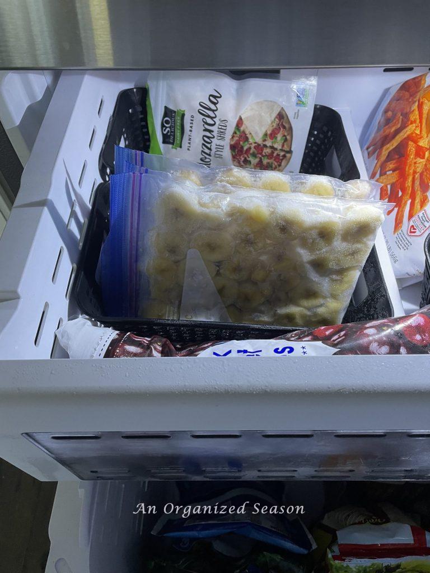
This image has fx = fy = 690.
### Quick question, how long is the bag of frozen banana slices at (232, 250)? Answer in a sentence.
The physical length of the bag of frozen banana slices at (232, 250) comes to roughly 261mm.

